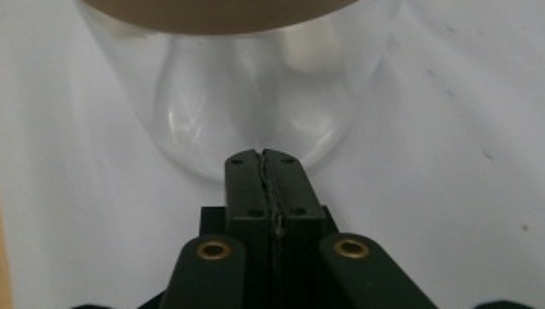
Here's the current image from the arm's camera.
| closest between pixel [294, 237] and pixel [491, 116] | pixel [294, 237] |
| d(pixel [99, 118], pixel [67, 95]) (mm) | 18 |
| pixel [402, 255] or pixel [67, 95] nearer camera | pixel [402, 255] |
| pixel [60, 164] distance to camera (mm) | 138 |
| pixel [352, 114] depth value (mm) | 148 |
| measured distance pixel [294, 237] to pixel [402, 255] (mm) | 65 |
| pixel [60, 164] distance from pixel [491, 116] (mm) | 153 |
